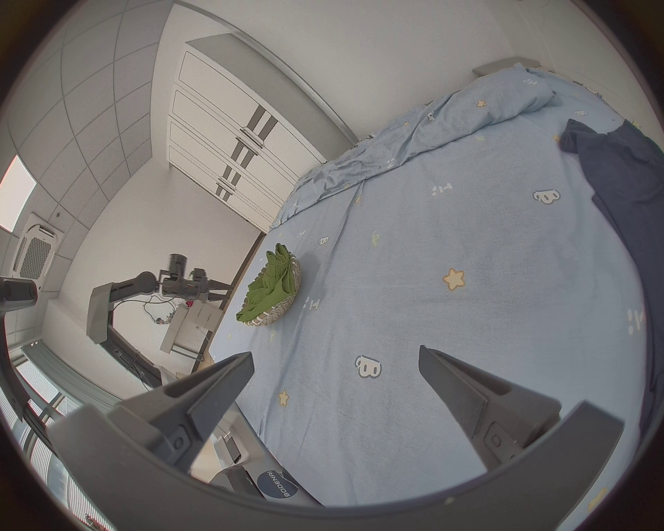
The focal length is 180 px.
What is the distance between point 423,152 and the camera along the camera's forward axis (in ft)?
1.620

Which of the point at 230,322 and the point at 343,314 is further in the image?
the point at 230,322

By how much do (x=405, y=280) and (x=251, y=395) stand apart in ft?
1.713

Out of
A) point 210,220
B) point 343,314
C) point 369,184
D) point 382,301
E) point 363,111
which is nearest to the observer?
point 382,301

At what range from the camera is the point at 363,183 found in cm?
65.4

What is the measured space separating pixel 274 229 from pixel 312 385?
1.143m

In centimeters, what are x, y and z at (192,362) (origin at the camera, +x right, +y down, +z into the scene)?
(-247.5, 172.1, 246.2)

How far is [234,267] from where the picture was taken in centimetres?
310.6

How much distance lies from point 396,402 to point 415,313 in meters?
0.140

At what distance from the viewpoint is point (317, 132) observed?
1.205 metres

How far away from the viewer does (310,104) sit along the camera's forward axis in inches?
47.22

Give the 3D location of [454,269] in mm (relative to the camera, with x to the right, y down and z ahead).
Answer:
(202, 6, 257)

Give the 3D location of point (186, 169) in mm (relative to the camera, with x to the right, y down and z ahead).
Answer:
(-1811, -1214, 1692)

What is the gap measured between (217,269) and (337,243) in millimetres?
3114

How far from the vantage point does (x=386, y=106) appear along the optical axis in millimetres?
1116

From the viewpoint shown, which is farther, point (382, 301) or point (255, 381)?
point (255, 381)

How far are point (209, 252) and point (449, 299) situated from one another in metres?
3.476

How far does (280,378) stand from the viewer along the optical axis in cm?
38.8

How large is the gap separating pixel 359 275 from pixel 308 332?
7.27 inches

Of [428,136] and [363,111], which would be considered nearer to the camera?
[428,136]

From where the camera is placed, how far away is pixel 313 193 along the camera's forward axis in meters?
0.903

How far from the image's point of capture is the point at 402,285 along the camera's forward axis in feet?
1.038

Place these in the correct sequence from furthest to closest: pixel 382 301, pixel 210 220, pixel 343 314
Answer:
pixel 210 220 > pixel 343 314 > pixel 382 301
